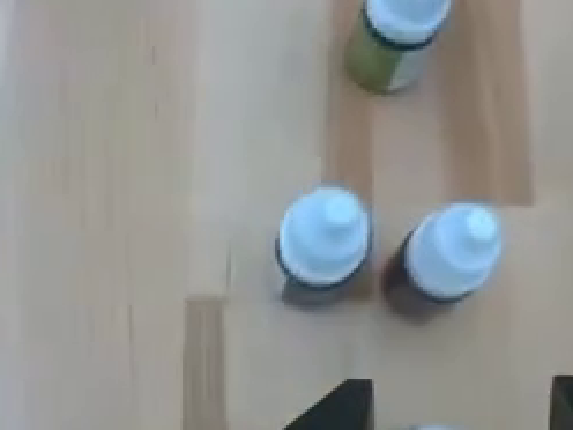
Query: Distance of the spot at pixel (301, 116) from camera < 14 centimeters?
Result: No
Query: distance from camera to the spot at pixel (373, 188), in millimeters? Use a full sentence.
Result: The estimated depth of the spot at pixel (373, 188) from the camera is 188 millimeters.
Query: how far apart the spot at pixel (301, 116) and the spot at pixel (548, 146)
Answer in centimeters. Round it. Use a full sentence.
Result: In the real scene, the spot at pixel (301, 116) and the spot at pixel (548, 146) are separated by 7 centimeters, point to point.
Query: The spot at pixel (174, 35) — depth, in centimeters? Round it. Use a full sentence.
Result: The z-distance from the camera to the spot at pixel (174, 35) is 20 centimeters.
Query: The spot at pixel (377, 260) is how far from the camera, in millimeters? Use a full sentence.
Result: The spot at pixel (377, 260) is at a depth of 183 millimeters.
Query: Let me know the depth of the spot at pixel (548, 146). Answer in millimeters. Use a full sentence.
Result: The estimated depth of the spot at pixel (548, 146) from the camera is 196 millimeters.
